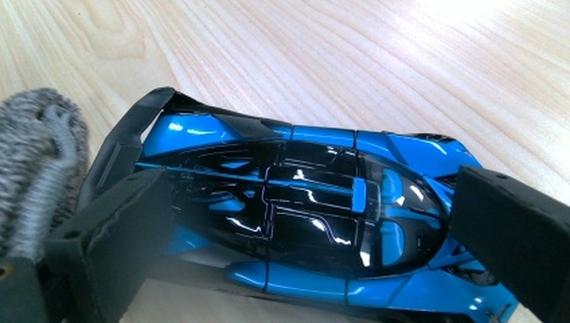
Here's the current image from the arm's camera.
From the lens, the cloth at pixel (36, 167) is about 4.0 inches away.
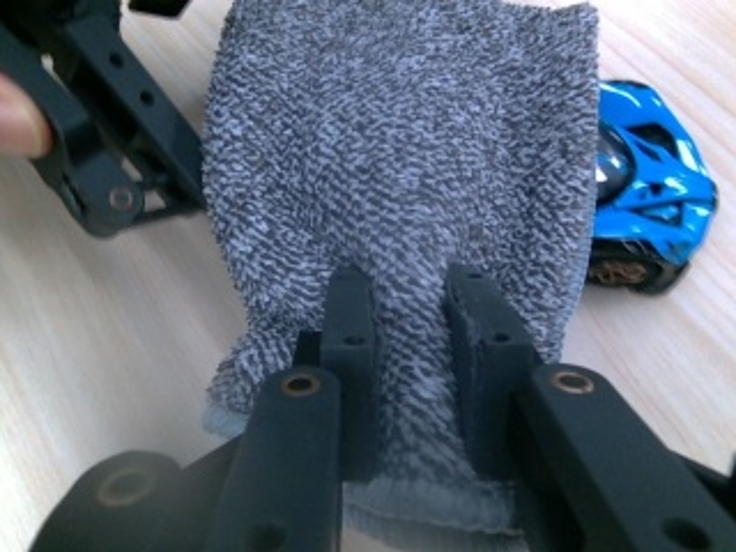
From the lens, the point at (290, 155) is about 4.5 inches away.
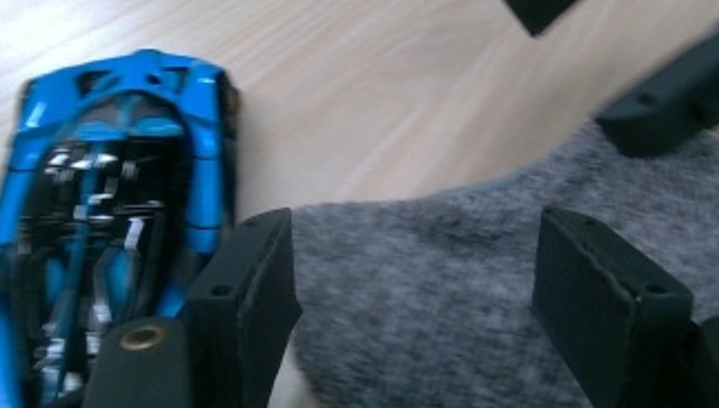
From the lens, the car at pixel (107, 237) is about 4.8 inches away.
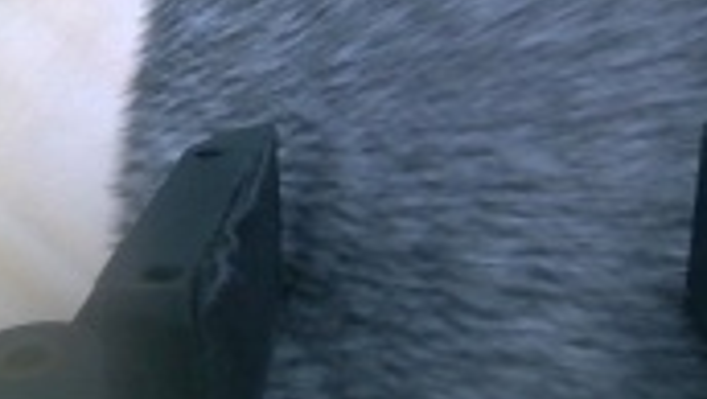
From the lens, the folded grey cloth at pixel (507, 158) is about 4.8 inches away.
